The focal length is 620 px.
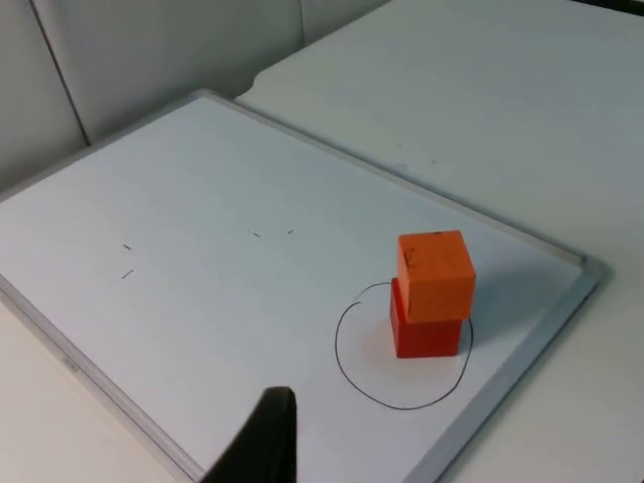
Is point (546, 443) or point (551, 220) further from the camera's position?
point (551, 220)

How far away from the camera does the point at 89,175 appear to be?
29.78 inches

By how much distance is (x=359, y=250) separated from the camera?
2.062 ft

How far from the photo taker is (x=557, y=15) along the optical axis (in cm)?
102.5

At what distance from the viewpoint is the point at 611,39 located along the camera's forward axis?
3.110 feet

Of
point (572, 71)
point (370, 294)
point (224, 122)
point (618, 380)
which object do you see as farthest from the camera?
point (572, 71)

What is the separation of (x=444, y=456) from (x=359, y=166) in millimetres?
376

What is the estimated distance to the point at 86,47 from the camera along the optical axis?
766 mm

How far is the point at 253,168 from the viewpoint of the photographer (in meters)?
0.747

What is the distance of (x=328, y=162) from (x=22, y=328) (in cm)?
37.4

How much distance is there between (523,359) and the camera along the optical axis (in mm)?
519

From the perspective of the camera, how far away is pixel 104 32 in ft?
2.534

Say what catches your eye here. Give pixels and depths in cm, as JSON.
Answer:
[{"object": "orange cube", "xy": [436, 275], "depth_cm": 45.7}, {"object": "red cube", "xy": [429, 335], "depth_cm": 50.4}]

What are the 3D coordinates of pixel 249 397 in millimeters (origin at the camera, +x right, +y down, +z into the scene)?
(-60, 128, 508)

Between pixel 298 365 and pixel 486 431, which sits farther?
pixel 298 365

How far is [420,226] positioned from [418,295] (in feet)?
0.637

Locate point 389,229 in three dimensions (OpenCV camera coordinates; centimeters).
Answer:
(7.1, -1.2, 64.9)

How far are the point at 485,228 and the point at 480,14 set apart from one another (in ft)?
1.827
